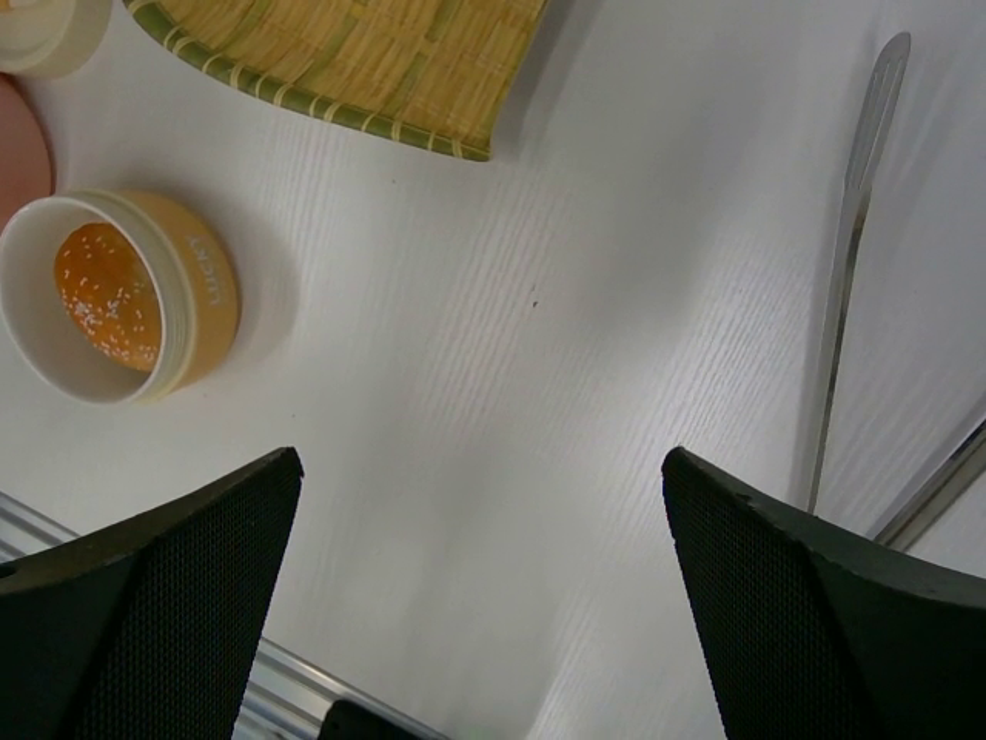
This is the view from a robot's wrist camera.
<question>I need to know whether the lid near (50,37) is less than 20 cm from the hand's fingertips.</question>
<answer>No.</answer>
<question>How far do the fingertips need to slide left or right to match up with the yellow ribbed tray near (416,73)? Give it in cm.</question>
<answer>Left by 2.9 cm.</answer>
<question>I want to know how far the yellow ribbed tray is from the camera. Give it in cm.</question>
<answer>26.4 cm.</answer>
